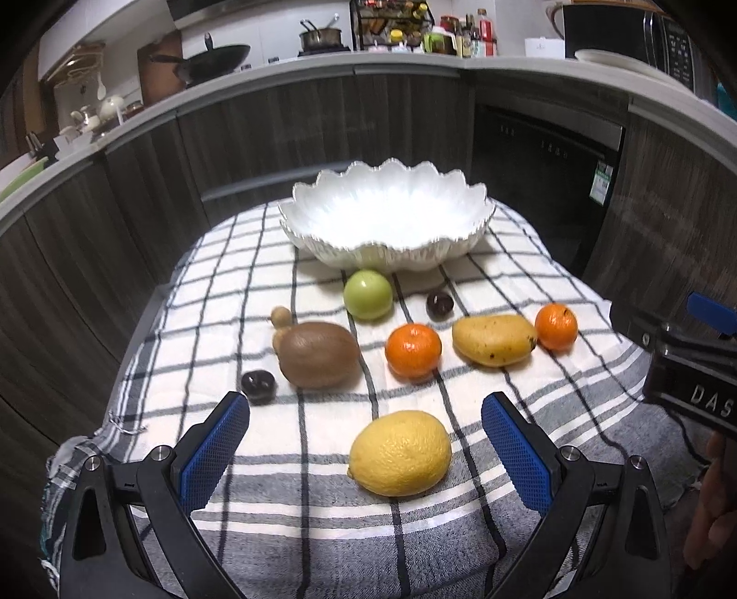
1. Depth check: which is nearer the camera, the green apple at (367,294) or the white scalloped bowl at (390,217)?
It looks like the green apple is nearer.
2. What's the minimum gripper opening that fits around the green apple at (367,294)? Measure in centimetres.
I'd put it at 4.6 centimetres.
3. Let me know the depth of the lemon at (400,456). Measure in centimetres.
It's roughly 13.7 centimetres from the lens.
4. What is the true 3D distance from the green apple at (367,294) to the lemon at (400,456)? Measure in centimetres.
Roughly 15.6 centimetres.
